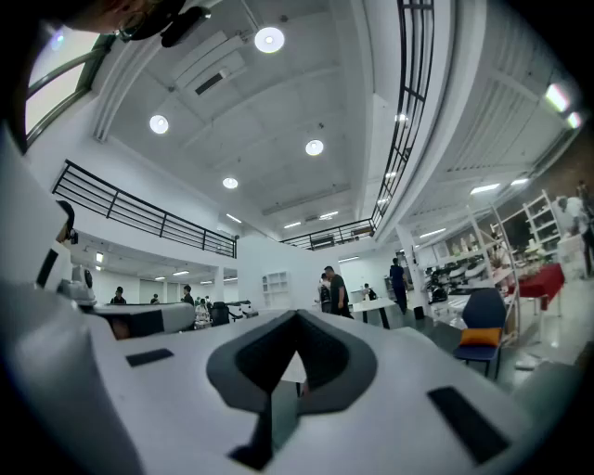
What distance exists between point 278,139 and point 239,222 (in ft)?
13.185

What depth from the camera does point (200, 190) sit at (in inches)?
168.05

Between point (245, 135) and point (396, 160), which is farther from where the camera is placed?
point (245, 135)

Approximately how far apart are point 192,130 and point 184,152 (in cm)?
90.3

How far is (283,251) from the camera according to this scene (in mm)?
4756

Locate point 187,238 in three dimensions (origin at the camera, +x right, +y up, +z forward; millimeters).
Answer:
(-3418, 4, 3661)

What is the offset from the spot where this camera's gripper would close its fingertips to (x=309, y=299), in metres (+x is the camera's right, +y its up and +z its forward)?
(0.339, -1.817, 4.029)

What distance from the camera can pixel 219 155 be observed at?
156.91 inches

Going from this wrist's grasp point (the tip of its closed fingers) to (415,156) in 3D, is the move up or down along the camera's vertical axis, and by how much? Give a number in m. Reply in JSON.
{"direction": "up", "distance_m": 1.365}

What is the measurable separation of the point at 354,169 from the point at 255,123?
4.038 meters

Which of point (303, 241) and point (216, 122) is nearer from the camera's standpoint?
point (216, 122)

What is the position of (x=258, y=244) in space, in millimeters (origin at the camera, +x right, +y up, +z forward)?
(-1470, -200, 4984)

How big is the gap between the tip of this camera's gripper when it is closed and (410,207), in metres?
3.448

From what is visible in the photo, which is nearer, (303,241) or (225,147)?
(225,147)

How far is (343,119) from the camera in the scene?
3.498m

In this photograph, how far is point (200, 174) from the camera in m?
4.186

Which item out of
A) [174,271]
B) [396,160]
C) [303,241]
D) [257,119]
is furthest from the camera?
[303,241]

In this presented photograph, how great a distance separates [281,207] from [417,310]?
656.1cm

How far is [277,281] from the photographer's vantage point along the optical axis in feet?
14.680

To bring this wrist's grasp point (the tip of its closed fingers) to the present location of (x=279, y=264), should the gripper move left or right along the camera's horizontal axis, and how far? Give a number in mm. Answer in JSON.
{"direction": "left", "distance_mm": 630}

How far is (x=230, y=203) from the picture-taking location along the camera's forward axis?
5.423m

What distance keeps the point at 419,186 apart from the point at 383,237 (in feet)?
9.622

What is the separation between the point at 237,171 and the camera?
4.698 m

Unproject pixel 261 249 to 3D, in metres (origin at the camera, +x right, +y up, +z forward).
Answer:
(-1.346, -0.363, 4.910)

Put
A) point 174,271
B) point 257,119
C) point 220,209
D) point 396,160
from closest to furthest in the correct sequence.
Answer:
point 396,160 < point 257,119 < point 174,271 < point 220,209

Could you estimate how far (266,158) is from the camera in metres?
4.474

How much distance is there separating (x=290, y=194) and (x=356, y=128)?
3.806 metres
